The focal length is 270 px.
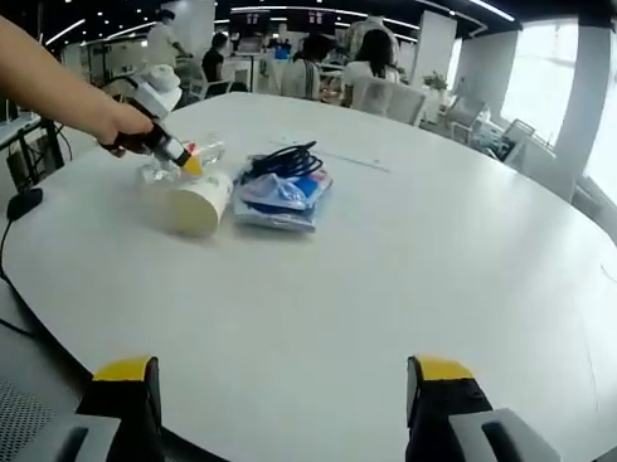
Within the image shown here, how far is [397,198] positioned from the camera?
463mm

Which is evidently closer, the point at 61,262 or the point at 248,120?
the point at 61,262

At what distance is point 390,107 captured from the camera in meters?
1.381

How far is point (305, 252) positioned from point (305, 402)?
0.581 ft

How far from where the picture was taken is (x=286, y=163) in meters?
0.404

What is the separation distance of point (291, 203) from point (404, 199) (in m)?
0.230

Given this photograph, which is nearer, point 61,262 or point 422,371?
point 422,371

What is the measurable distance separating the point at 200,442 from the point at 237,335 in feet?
0.337

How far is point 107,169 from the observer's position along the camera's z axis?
0.433 metres

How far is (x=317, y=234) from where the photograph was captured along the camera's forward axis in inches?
13.64

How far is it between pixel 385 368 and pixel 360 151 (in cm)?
52.5

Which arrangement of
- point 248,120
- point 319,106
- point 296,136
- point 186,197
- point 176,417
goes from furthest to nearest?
point 319,106 → point 248,120 → point 296,136 → point 186,197 → point 176,417

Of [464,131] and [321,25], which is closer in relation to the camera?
[464,131]

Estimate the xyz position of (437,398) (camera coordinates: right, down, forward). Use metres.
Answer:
(0.047, 0.057, 0.072)

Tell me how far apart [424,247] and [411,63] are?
18.389 ft

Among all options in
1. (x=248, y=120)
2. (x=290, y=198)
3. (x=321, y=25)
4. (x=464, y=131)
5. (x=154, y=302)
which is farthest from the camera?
(x=321, y=25)

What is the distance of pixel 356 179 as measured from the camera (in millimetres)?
497

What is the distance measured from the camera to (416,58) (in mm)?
4184

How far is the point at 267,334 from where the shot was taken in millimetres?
224

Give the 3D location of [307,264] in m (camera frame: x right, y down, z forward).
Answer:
(-0.001, 0.038, 0.300)

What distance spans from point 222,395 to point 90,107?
0.354 meters

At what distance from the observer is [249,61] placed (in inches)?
121.01

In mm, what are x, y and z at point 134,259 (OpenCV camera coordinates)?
(-204, 32, 263)
